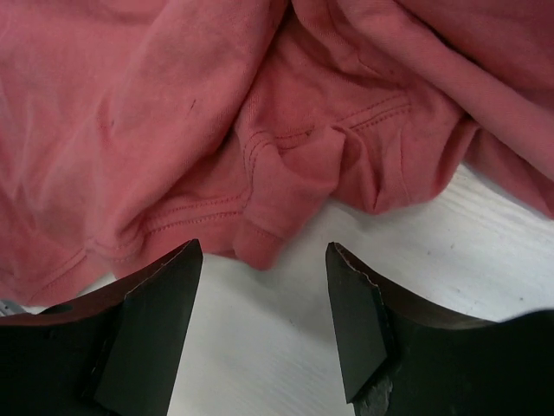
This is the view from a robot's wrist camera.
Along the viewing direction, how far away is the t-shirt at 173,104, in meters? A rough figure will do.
0.16 m.
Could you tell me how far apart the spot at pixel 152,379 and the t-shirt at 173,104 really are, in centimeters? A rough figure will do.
11 cm.
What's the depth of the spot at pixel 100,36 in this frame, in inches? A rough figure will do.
8 in.
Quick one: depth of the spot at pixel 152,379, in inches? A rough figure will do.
4 in.
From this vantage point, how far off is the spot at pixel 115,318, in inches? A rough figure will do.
3 in.
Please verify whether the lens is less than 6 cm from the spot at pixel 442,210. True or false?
False.
